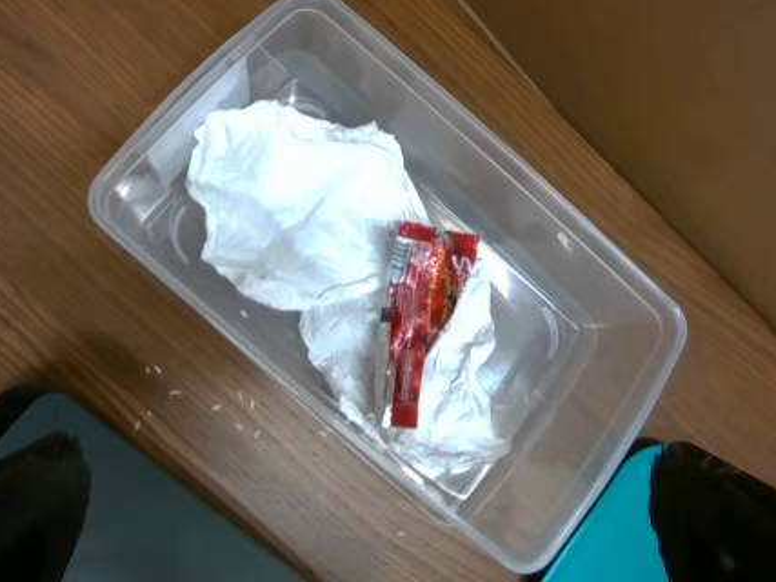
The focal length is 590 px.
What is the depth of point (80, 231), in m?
0.392
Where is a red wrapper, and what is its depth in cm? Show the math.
Location: (433, 255)
Edges: (399, 425), (438, 231)
Span in the image = √((438 - 399)² + (425 - 231)²) = 198 px
Real span ≈ 13.2 cm
Depth = focal length · real span / span in the image = 590 · 13.2 / 198 = 39.3 cm
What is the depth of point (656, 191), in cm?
48.5
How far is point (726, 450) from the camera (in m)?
0.474
